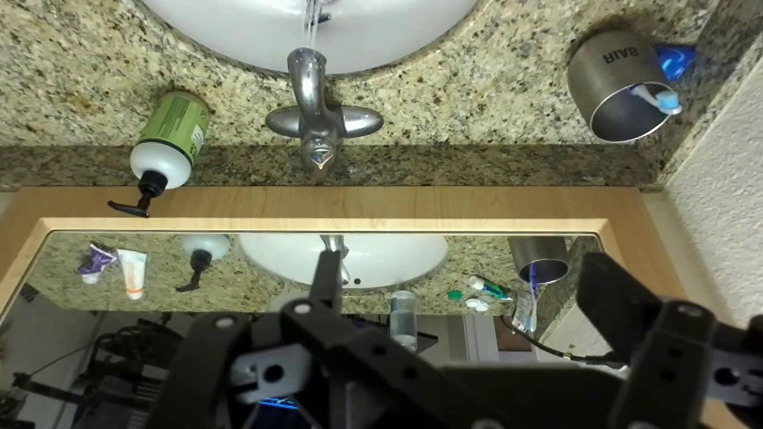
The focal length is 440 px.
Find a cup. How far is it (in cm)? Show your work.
Pixel: (614, 72)
Edges: (594, 34), (644, 136)
Apparent span = sqrt((644 - 594)^2 + (136 - 34)^2) = 114 px
True span ≈ 12.3 cm
Distance from the camera = focal length * true span / apparent span = 440 * 12.3 / 114 = 47.5 cm
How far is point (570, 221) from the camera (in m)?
0.541
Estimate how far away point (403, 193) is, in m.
0.578
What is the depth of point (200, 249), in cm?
64.2
